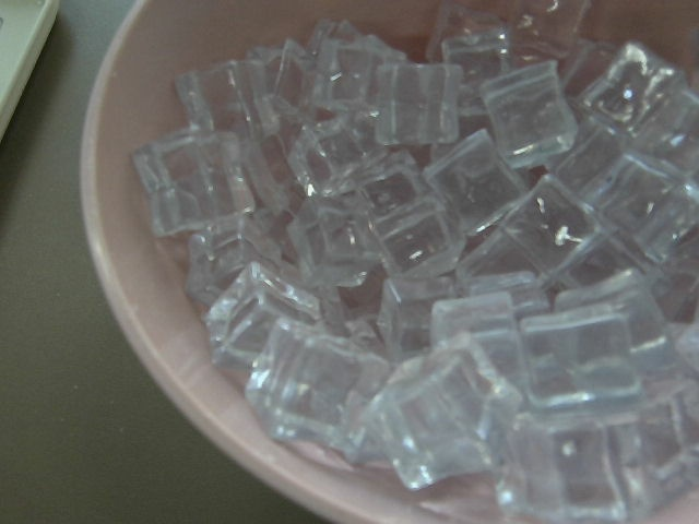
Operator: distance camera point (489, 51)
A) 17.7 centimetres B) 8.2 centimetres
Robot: A)
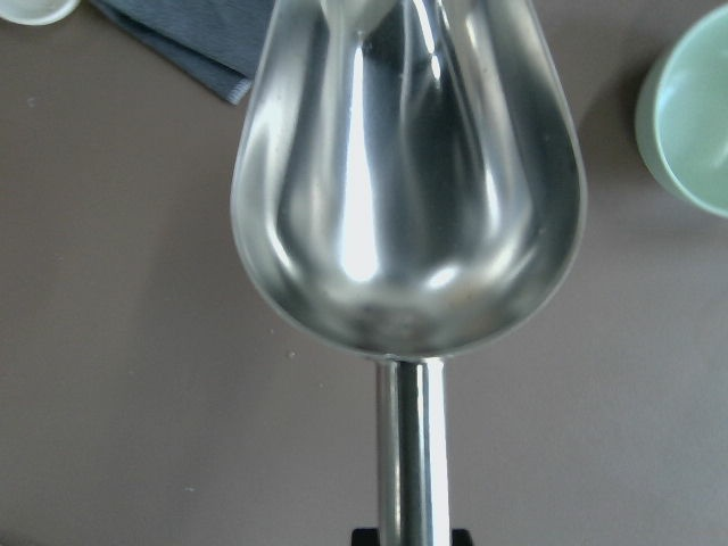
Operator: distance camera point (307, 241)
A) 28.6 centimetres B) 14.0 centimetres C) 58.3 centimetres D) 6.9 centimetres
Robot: B)
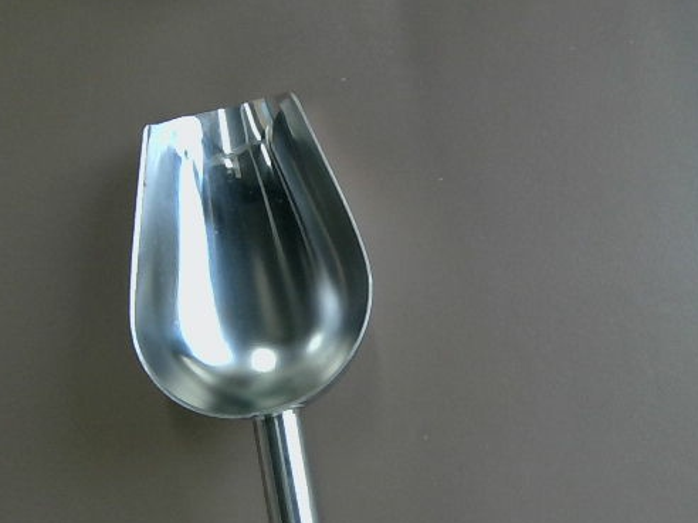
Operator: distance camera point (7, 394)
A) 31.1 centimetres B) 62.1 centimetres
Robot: A)
